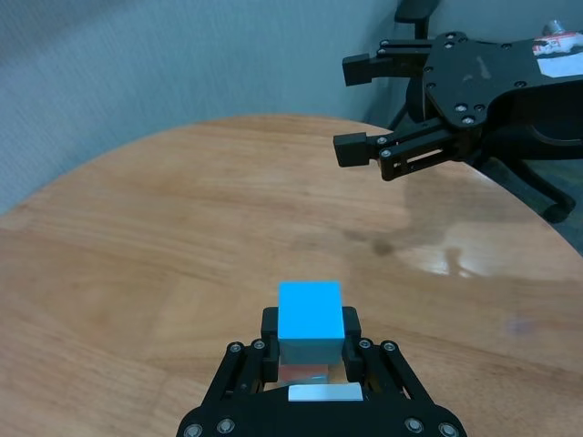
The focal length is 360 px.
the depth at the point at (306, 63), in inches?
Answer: About 31.0 inches from the camera.
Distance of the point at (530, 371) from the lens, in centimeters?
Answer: Around 22.6 centimeters.
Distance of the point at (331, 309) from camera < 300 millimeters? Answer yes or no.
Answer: yes
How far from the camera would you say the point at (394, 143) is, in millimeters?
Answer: I'd say 188 millimeters.
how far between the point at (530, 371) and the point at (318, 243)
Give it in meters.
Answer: Close to 0.172 meters.
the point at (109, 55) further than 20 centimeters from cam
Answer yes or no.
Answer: yes
